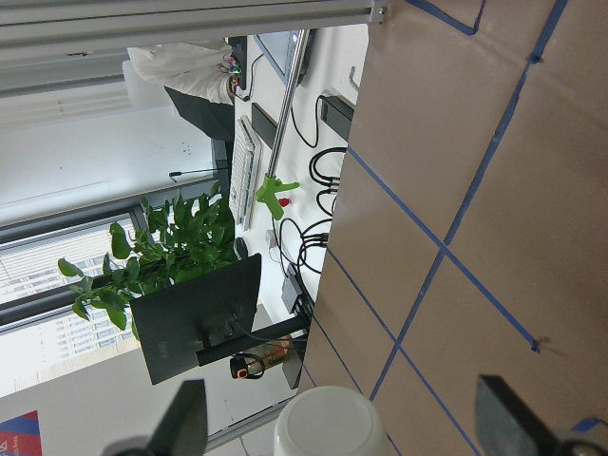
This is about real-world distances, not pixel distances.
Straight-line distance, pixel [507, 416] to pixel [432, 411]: 25.5 inches.
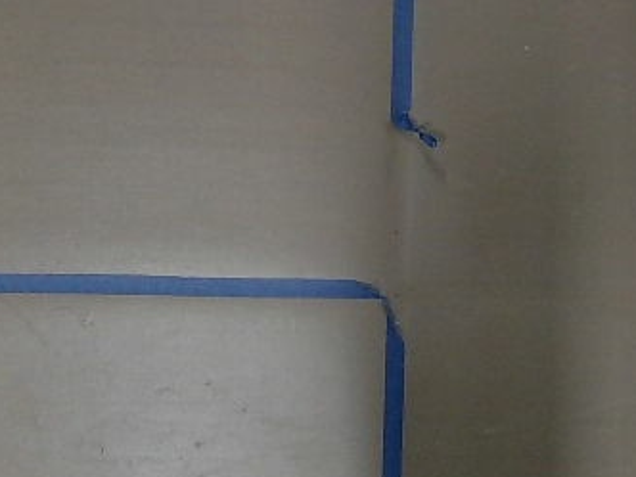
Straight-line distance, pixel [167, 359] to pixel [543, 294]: 7.7 inches.
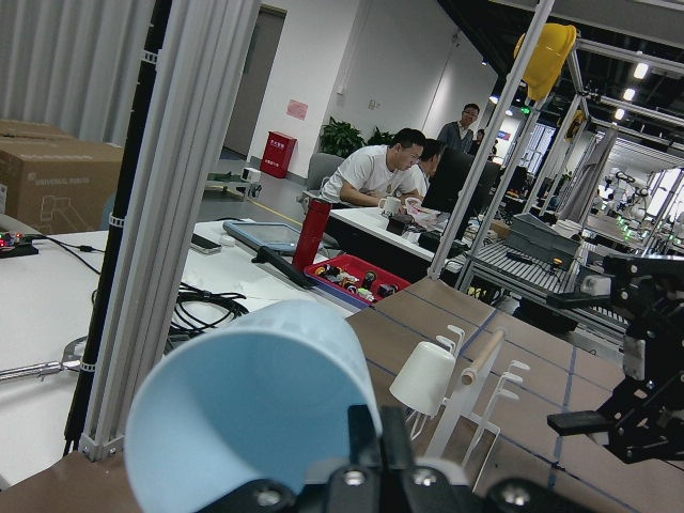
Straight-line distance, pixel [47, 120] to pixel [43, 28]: 22.8 inches.
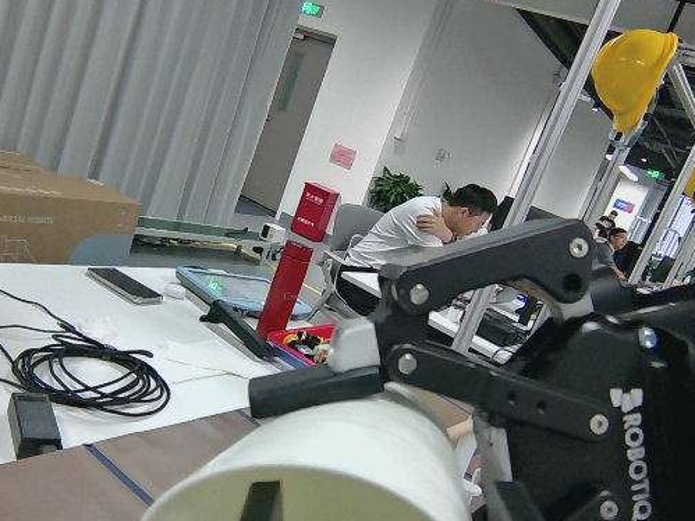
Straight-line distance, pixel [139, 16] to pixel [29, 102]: 31.5 inches.
